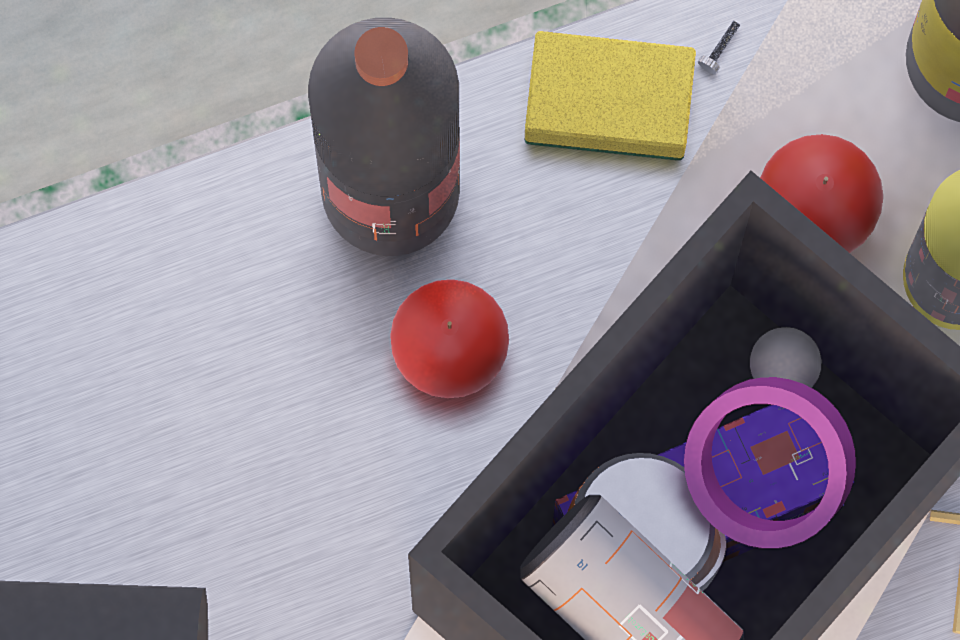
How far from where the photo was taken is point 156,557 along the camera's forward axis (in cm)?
262.7

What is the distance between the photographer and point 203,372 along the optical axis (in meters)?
2.65

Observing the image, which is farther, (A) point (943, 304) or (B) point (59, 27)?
(B) point (59, 27)

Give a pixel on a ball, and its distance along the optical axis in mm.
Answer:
(786, 356), 2521 mm

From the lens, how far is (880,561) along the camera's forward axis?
8.356 feet

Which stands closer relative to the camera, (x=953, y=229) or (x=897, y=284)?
(x=953, y=229)

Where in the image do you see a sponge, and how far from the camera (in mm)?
[609, 95], 2657 mm

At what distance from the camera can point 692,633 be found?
2.39m

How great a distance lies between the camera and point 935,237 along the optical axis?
8.255 ft

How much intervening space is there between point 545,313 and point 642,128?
5.17 inches

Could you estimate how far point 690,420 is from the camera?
2641mm

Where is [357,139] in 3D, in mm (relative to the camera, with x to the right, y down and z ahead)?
(-70, -104, 2430)

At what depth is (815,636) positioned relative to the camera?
2.54 m

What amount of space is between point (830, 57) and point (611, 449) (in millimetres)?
291

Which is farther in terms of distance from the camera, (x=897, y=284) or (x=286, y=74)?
(x=286, y=74)

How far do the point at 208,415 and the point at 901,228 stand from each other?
0.45m

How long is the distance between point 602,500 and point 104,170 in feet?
3.93

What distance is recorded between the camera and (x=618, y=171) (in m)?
2.68

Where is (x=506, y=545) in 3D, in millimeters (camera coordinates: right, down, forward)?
(16, 140, 2624)
